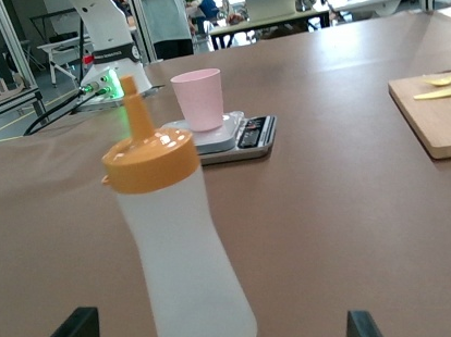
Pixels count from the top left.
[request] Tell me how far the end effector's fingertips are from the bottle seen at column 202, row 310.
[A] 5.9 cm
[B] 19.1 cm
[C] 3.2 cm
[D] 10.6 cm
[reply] [D] 10.6 cm
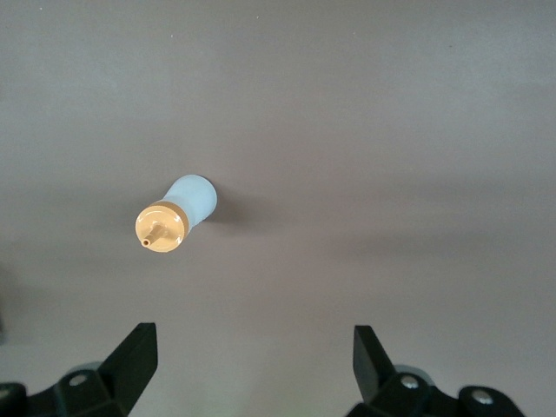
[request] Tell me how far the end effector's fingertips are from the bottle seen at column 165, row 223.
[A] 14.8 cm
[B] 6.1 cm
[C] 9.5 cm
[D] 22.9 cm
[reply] [D] 22.9 cm
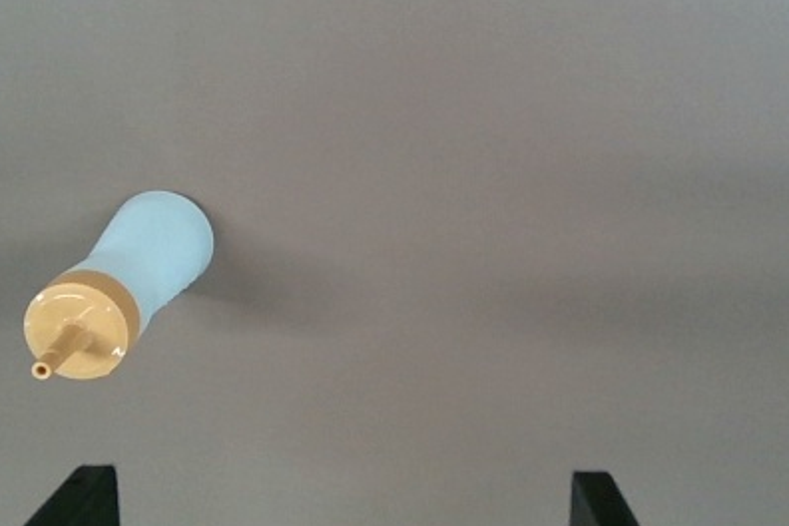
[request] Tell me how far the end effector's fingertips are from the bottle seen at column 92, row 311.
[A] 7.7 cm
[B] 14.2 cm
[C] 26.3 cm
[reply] [C] 26.3 cm
